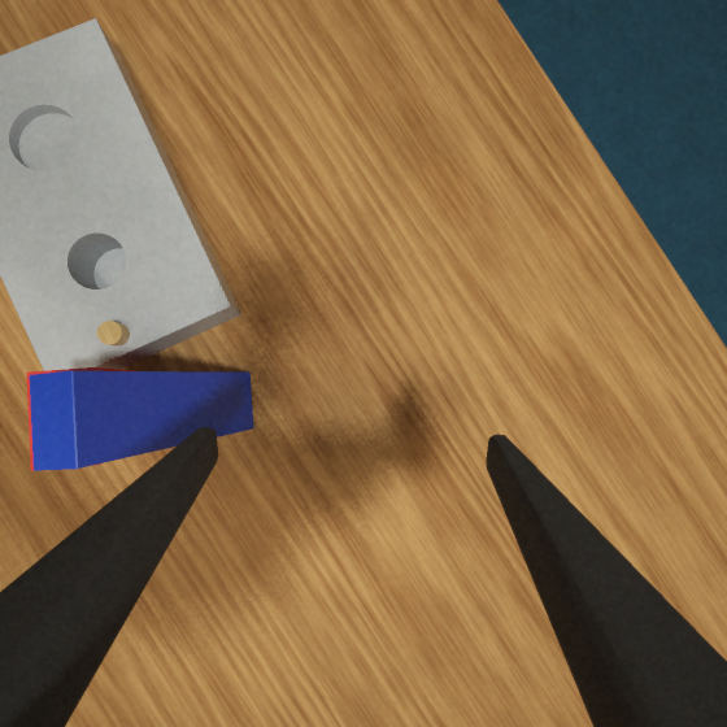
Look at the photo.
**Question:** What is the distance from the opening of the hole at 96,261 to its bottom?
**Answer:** 3 cm

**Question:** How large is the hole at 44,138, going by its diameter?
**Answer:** 5 cm

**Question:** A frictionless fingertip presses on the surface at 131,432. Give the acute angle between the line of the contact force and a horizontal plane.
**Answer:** 19°

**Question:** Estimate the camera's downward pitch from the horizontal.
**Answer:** 86°

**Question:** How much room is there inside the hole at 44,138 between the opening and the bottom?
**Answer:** 1 cm

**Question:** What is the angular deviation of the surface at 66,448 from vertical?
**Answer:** 71°

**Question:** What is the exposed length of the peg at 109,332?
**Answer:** 1 cm

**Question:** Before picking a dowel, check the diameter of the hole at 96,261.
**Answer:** 4 cm

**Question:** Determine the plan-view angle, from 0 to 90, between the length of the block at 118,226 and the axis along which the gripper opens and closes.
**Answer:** 63°

